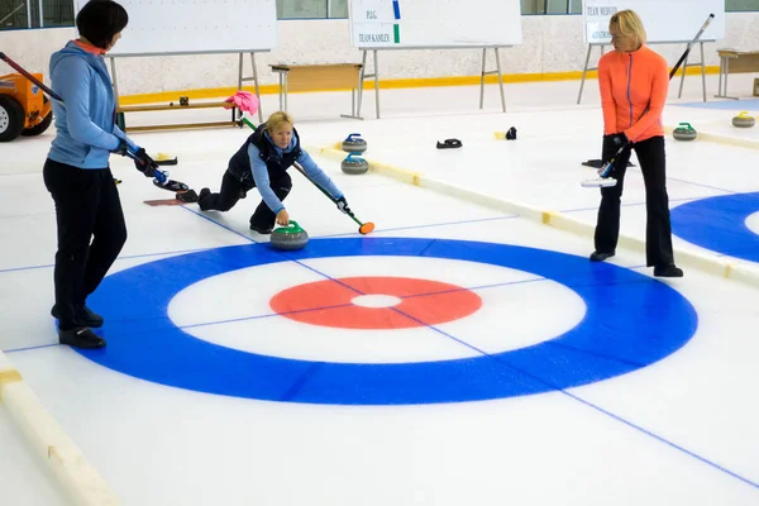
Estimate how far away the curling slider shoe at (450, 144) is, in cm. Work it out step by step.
Edge pixels: (436, 144), (462, 142)
Physical size across the view ≈ 25.5 cm
Apparent size = √((462 - 436)² + (144 - 142)²) = 26 px
Focal length ≈ 1030 px
Distance from the camera = focal length · physical size / apparent size = 1030 · 25.5 / 26 = 1010.2 cm
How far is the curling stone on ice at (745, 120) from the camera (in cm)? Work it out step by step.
Edge pixels: (731, 119), (755, 119)
Physical size across the view ≈ 26.6 cm
Apparent size = 755 - 731 = 24 px
Distance from the camera = focal length · physical size / apparent size = 1030 · 26.6 / 24 = 1141.6 cm
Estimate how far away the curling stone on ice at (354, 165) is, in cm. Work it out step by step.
Edge pixels: (340, 165), (369, 165)
Physical size across the view ≈ 23.4 cm
Apparent size = 369 - 340 = 29 px
Distance from the camera = focal length · physical size / apparent size = 1030 · 23.4 / 29 = 831.1 cm
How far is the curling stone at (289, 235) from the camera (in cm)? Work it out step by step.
Edge pixels: (269, 236), (308, 236)
Physical size across the view ≈ 22.2 cm
Apparent size = 308 - 269 = 39 px
Distance from the camera = focal length · physical size / apparent size = 1030 · 22.2 / 39 = 586.3 cm
